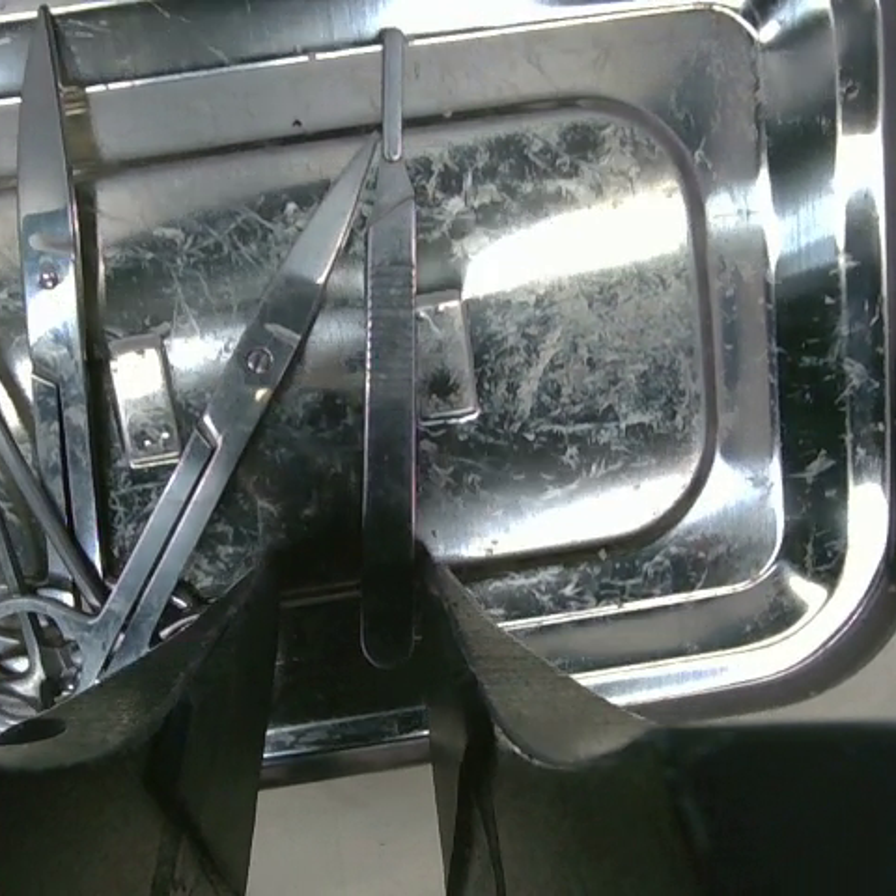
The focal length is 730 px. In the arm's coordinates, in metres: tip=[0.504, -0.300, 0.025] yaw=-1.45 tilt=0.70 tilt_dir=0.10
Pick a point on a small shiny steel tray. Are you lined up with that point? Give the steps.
Small shiny steel tray: at (671, 318)
Spot straight below the gripper: (351, 567)
Offset right in the image ≈ 0.065 m
Offset up in the image ≈ 0.052 m
Image right, in the arm's axes = (cos(yaw), sin(yaw)) = (cos(-1.45), sin(-1.45)) = (0.121, -0.993)
Image up, in the arm's axes = (-sin(yaw), cos(yaw)) = (0.993, 0.121)
Move = offset right × image right + offset up × image up = 0.065 × (0.121, -0.993) + 0.052 × (0.993, 0.121) = (0.060, -0.058) m
Target = tip + move = (0.504, -0.300) + (0.060, -0.058) = (0.564, -0.358) m
Distance to move = √(0.060² + (-0.058)²) = 0.083 m
Lined up (within 0.02 m)? 0.083 ≥ 0.02, so no
